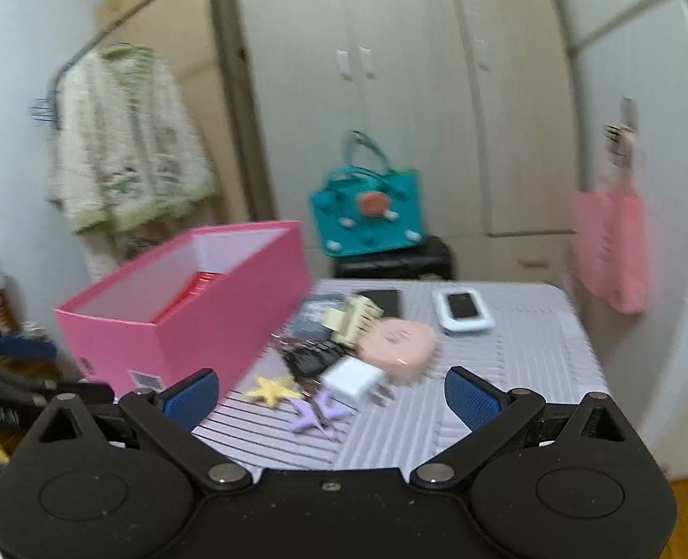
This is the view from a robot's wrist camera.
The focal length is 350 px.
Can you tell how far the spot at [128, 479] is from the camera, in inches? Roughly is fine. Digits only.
2
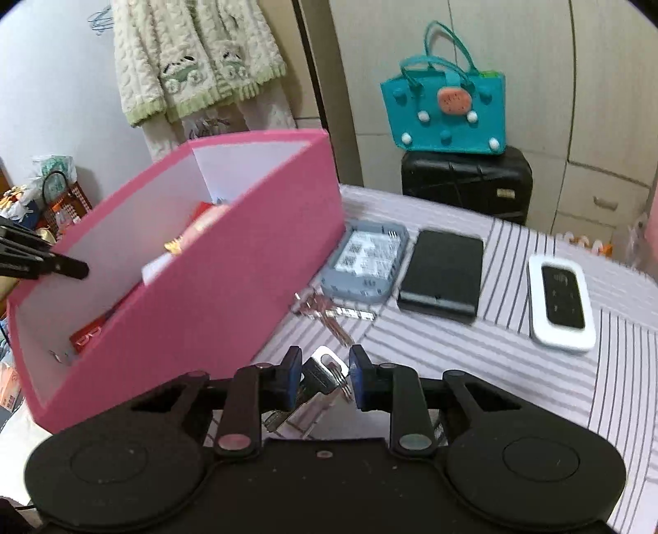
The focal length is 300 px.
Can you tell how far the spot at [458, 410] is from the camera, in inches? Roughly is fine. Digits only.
3
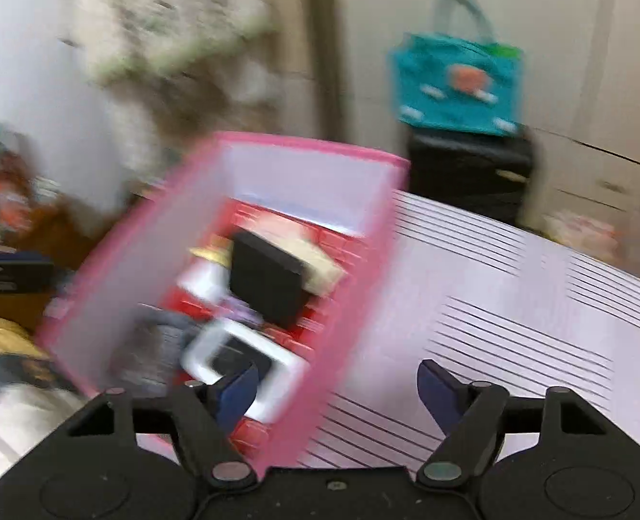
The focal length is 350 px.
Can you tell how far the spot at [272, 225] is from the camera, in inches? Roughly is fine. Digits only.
15
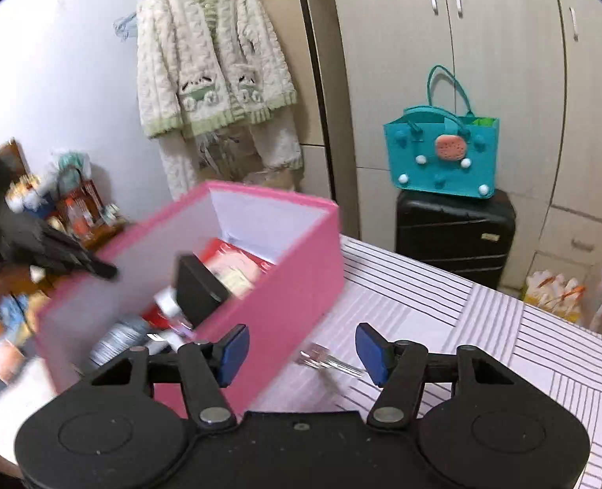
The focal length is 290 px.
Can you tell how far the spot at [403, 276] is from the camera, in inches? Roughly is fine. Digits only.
13
